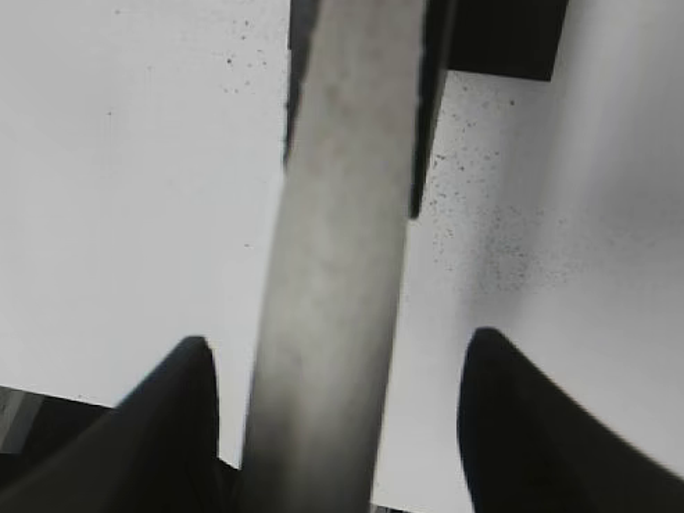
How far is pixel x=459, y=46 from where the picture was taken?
About 197mm
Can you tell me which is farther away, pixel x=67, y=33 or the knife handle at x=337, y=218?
Pixel x=67, y=33
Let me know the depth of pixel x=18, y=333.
About 285mm
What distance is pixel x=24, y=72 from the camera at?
About 231mm
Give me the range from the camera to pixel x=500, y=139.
About 211mm
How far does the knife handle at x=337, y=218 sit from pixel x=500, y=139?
About 147mm
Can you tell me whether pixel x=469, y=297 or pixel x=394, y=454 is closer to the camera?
Pixel x=469, y=297
